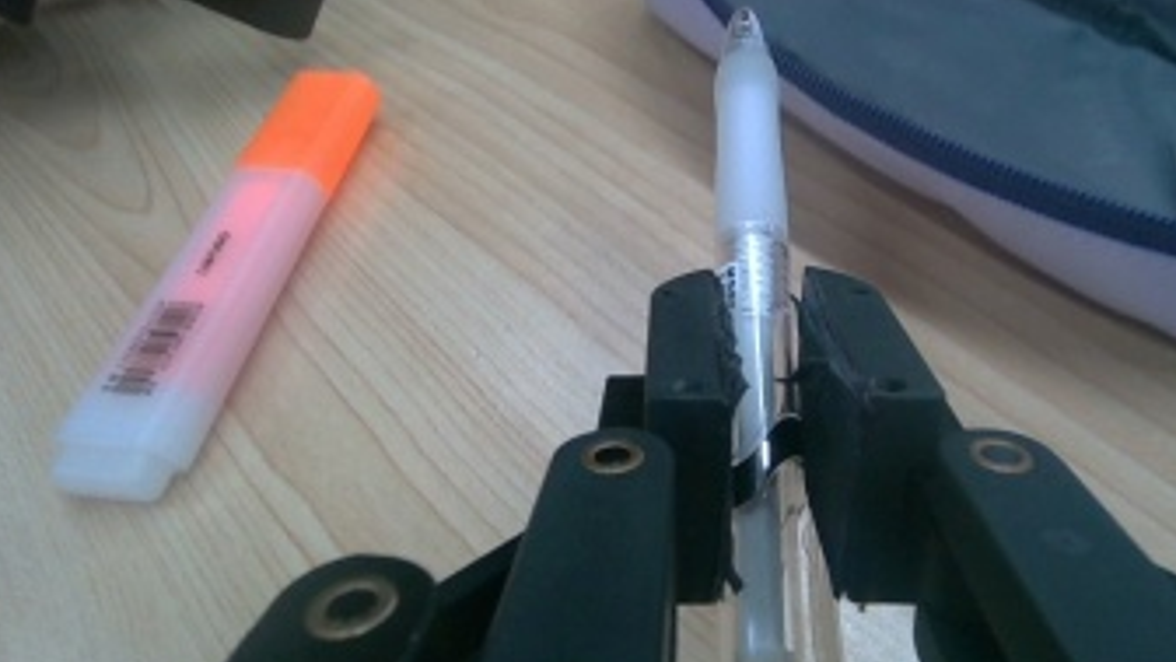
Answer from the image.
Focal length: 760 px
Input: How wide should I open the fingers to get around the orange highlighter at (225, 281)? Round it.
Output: About 1 inch.
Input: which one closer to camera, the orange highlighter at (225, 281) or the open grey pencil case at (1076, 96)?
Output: The orange highlighter.
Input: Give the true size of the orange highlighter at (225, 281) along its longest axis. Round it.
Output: About 5 inches.
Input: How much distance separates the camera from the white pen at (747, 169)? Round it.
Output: About 4 inches.
